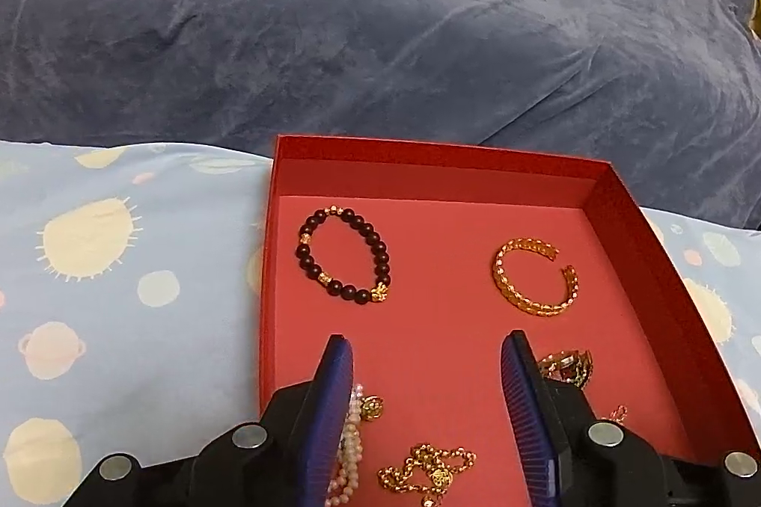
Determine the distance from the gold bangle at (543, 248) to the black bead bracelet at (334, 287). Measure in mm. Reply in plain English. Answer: Straight line: 146 mm.
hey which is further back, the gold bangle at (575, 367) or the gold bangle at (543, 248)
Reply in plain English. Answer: The gold bangle at (543, 248) lies farther out.
